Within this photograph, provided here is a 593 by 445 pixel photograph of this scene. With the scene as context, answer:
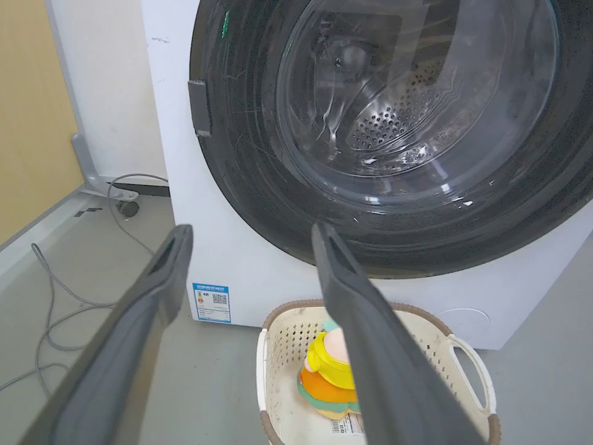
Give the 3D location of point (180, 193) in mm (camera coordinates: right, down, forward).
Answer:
(-177, -43, 441)

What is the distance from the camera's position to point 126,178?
1028 millimetres

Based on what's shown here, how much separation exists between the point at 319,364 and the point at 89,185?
3.153 feet

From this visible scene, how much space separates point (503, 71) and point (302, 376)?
522 millimetres

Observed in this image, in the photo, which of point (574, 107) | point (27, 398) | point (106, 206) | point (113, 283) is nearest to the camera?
point (574, 107)

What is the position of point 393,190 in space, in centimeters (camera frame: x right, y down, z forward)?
(14.1, -4.7, 46.7)

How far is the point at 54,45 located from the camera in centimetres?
75.4

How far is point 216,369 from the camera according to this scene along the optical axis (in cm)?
57.4

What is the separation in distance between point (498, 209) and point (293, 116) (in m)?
0.290

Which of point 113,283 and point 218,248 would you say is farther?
point 113,283

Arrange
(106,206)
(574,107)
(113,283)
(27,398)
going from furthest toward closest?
1. (106,206)
2. (113,283)
3. (27,398)
4. (574,107)

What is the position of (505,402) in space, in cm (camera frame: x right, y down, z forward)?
(37.4, 32.4, 57.9)

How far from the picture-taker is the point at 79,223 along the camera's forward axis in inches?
36.00

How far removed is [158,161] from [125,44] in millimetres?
363

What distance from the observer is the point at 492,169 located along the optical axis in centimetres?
42.1

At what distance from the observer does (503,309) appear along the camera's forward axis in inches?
22.04

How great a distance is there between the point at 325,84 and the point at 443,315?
44.6 centimetres

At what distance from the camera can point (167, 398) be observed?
1.708 feet

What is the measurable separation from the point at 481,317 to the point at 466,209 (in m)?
0.255

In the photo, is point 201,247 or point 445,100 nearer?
point 445,100

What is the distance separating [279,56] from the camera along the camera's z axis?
1.124 ft

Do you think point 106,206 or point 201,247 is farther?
point 106,206

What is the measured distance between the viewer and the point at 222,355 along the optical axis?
600 millimetres
